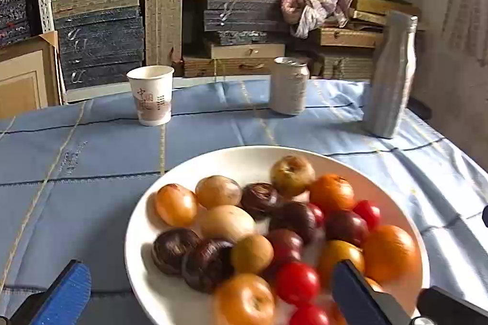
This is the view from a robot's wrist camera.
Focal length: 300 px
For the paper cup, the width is 2.3 inches.
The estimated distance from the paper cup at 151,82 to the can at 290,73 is 8.6 inches.
